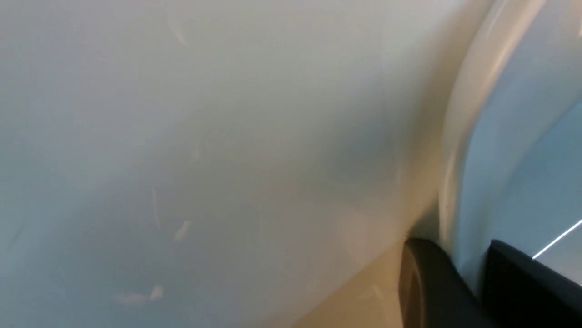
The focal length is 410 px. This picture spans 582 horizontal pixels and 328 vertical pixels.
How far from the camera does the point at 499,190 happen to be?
0.114 m

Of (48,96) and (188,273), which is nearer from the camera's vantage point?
(48,96)

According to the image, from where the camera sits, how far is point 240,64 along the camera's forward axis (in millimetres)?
97

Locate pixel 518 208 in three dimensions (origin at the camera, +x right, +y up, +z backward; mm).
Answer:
(64, -11, -117)

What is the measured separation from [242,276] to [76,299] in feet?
0.137

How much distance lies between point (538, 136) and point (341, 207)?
5.7 centimetres

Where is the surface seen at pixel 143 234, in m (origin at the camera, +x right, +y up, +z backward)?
(-0.038, -0.017, -0.105)

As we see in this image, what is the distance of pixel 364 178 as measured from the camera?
4.33 inches

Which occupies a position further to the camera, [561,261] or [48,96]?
[561,261]

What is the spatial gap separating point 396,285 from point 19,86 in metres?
0.108

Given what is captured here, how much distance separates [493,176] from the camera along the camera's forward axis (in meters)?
0.112

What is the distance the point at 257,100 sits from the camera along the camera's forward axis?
100mm

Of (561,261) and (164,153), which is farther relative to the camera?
(561,261)

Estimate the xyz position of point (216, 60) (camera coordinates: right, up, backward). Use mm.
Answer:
(-18, 25, -95)

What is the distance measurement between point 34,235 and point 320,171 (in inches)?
2.79

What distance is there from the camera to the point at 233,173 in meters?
0.105

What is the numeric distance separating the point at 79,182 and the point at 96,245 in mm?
17

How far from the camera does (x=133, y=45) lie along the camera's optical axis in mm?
91

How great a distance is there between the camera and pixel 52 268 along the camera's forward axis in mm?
100

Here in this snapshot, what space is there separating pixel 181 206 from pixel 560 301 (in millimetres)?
90

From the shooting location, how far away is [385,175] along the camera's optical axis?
110 millimetres
